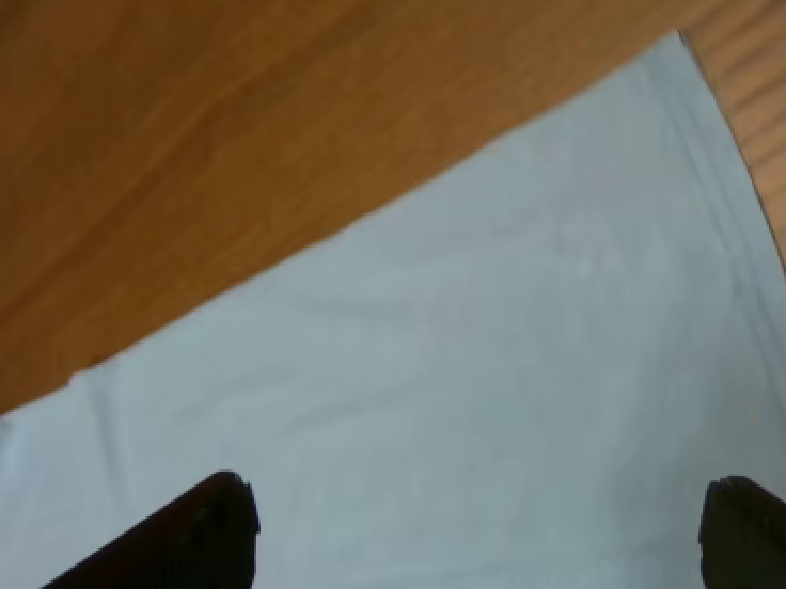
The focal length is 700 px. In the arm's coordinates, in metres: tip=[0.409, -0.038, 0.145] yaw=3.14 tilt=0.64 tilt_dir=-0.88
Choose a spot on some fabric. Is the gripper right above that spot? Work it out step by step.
Fabric: pixel (479, 389)
Going straight down, the gripper lands at: (672, 380)
Offset right in the picture ≈ -0.072 m
Offset up in the picture ≈ -0.008 m
Picture right, in the arm's axes = (cos(yaw), sin(yaw)) = (cos(3.14), sin(3.14)) = (-1.000, 0.002)
Picture up, in the arm's axes = (-sin(yaw), cos(yaw)) = (-0.002, -1.000)
Move = offset right * picture right + offset up * picture up = -0.072 * (-1.000, 0.002) + (-0.008) * (-0.002, -1.000) = (0.072, 0.008) m
Goal = tip + move = (0.409, -0.038) + (0.072, 0.008) = (0.481, -0.030) m
Distance to move = sqrt(0.072^2 + 0.008^2) = 0.072 m
Lined up (within 0.02 m)? 0.072 >= 0.02, so no
